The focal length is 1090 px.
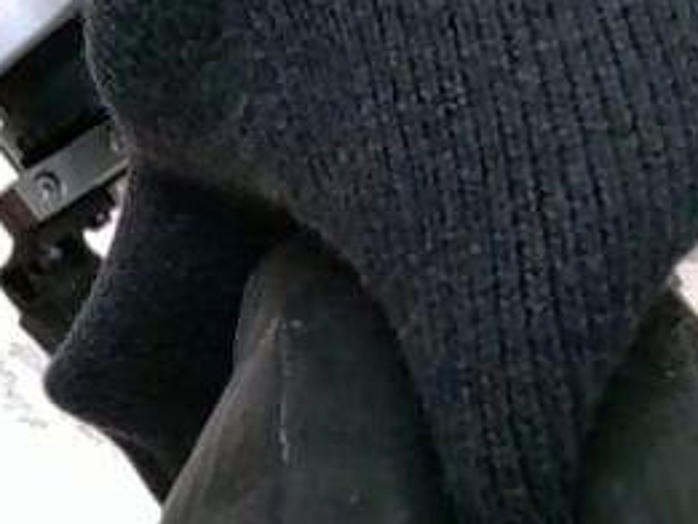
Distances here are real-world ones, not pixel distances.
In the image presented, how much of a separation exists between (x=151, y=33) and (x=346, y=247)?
2.1 cm

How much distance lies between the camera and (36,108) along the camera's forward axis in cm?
20.6

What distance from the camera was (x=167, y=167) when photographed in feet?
0.287

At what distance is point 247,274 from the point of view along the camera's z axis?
0.103 meters

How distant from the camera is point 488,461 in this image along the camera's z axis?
60 millimetres

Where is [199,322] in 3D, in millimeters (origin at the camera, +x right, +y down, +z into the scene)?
(-16, 7, 116)

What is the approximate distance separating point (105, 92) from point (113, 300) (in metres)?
0.039

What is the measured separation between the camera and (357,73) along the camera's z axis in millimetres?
67

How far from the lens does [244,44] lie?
72mm

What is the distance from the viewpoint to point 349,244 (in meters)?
0.068

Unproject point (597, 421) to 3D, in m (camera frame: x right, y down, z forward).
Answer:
(0.014, 0.009, 0.062)

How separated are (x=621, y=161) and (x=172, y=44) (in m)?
0.032

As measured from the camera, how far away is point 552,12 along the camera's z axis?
0.209 ft

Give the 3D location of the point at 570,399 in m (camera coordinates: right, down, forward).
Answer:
(0.012, 0.008, 0.060)

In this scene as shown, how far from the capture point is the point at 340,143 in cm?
6.7

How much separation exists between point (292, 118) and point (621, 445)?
2.9cm
